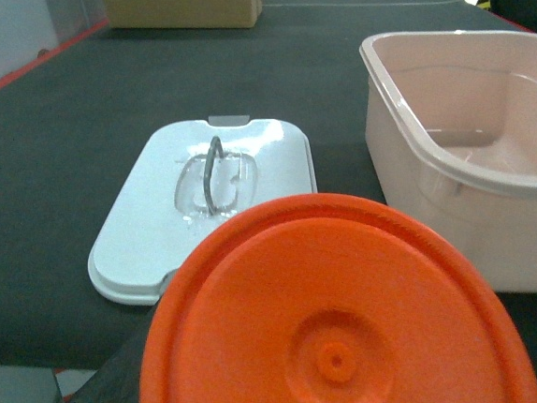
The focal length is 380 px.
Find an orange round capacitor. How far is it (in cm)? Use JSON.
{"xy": [326, 309], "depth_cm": 7.8}
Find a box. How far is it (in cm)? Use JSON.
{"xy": [457, 188], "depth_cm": 25.6}
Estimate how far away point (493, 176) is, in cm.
22.9
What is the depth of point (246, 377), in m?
0.073
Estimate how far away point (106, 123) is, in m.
0.661
